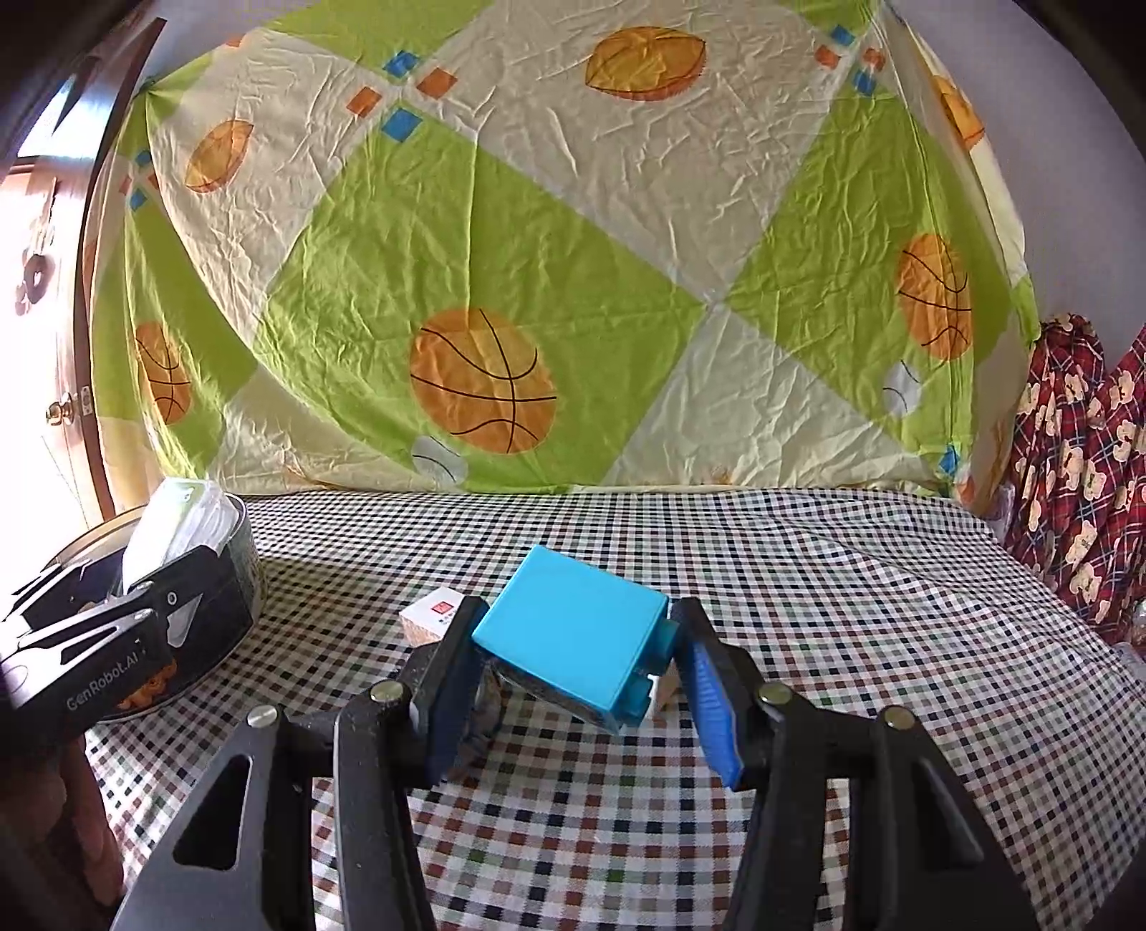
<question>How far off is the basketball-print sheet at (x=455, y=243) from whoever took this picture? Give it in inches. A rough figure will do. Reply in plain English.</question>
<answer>The basketball-print sheet at (x=455, y=243) lies at roughly 15 inches from the camera.</answer>
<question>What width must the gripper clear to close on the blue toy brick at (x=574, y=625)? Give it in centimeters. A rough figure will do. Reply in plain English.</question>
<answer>Measured across, the blue toy brick at (x=574, y=625) comes to 4 centimeters.</answer>
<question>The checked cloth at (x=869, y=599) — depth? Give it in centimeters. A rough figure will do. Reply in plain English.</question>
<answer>The camera sees the checked cloth at (x=869, y=599) at a depth of 28 centimeters.</answer>
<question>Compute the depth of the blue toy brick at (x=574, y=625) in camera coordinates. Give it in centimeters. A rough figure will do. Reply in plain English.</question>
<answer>From where the picture was taken, the blue toy brick at (x=574, y=625) is about 10 centimeters away.</answer>
